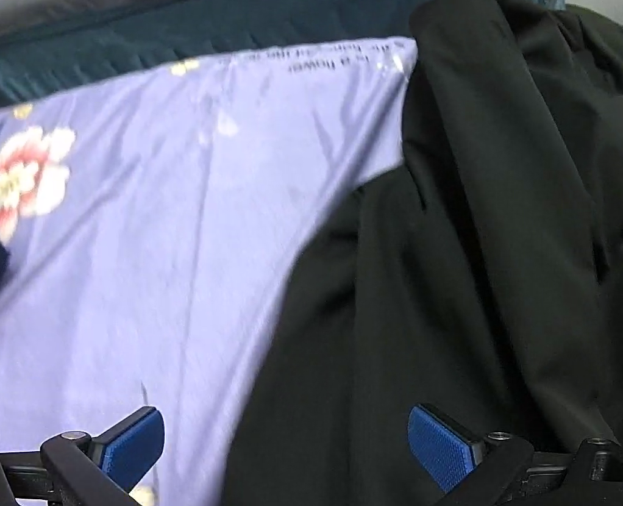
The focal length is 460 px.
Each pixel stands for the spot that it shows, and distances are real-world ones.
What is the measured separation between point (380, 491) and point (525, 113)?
0.246 meters

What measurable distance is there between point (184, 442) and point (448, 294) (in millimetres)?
186

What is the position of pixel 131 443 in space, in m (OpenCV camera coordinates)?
(-0.048, 0.051, 0.109)

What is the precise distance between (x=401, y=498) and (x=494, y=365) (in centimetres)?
9.2

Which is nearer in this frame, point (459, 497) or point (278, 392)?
point (459, 497)

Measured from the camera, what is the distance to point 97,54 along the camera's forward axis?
914 millimetres

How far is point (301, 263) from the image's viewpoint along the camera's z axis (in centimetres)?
31.3

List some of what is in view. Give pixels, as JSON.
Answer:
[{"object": "purple sheet", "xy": [160, 228]}]

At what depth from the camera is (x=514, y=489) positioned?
3.02 inches

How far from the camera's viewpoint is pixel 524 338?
22.7 centimetres

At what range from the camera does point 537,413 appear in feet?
0.713

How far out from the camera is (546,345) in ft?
0.724

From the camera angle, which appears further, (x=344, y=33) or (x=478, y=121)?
(x=344, y=33)

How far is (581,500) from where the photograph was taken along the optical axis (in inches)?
2.37

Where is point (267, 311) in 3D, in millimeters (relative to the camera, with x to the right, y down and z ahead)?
(-29, 39, 301)

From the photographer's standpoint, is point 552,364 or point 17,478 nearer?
point 17,478

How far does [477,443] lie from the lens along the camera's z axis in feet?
0.337

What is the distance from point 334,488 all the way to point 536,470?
17.8 centimetres
